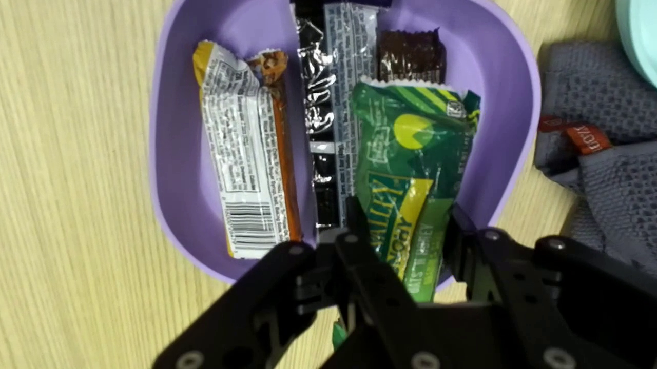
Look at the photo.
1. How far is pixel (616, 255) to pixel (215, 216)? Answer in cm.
about 25.1 centimeters
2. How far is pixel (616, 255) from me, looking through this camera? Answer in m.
about 0.233 meters
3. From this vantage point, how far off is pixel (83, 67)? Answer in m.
about 0.201 meters
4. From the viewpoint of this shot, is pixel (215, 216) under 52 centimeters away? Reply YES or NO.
YES
